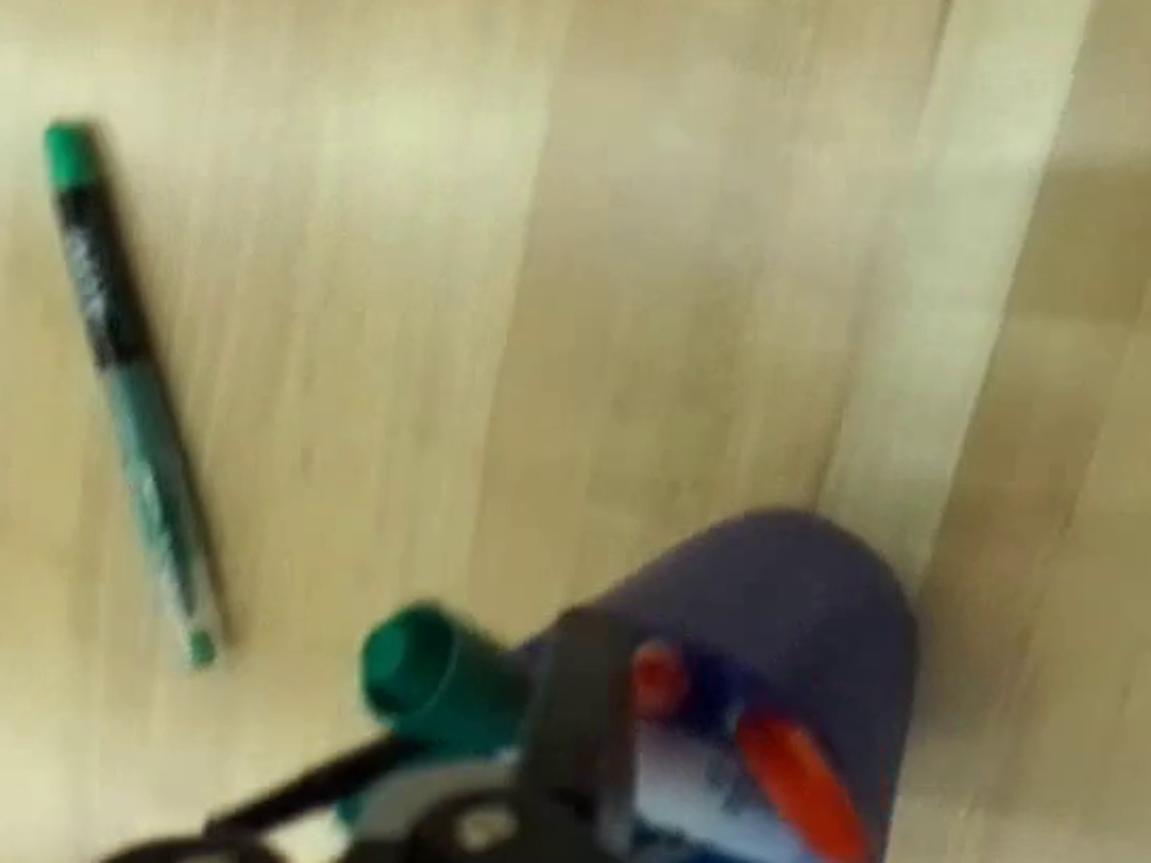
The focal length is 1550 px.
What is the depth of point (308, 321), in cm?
36.8
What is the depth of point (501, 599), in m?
0.378
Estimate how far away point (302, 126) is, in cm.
35.4
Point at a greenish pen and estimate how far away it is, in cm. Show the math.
Location: (130, 393)
Edge pixels: (63, 122), (211, 664)
Span in pixels = √((211 - 63)² + (664 - 122)²) = 562 px
Real span ≈ 13.6 cm
Depth = focal length · real span / span in pixels = 1550 · 13.6 / 562 = 37.5 cm
